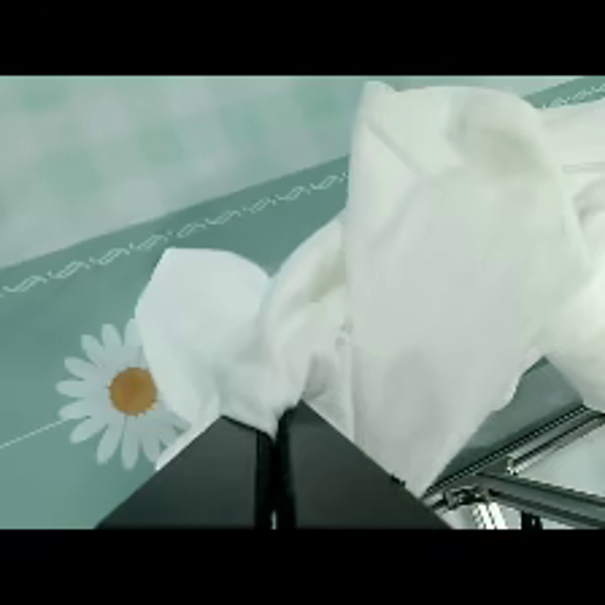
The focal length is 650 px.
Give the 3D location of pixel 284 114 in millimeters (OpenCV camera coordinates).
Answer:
(3, -181, 592)

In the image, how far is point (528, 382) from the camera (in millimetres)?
632

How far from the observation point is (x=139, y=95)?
556 mm

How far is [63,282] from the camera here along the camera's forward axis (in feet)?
1.704

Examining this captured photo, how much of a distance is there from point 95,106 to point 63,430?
26.9 centimetres

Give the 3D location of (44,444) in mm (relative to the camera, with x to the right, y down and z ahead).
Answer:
(-183, 102, 501)

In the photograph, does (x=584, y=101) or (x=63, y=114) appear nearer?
(x=63, y=114)

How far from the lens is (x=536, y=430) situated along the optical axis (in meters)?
0.627

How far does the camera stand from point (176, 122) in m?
0.562

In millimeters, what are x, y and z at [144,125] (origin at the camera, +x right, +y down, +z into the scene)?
(-117, -160, 554)

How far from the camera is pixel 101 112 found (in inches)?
21.48

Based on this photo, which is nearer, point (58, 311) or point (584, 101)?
point (58, 311)

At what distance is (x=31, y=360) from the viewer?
1.657ft

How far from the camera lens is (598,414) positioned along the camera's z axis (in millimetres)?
648

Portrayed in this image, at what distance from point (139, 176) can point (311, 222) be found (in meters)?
0.156

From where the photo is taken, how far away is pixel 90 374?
51.6 cm

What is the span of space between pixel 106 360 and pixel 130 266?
0.263 ft

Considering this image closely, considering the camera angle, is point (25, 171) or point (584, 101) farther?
point (584, 101)

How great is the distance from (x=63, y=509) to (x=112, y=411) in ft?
0.267

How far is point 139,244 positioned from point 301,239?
5.61 inches

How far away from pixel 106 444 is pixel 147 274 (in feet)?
0.464
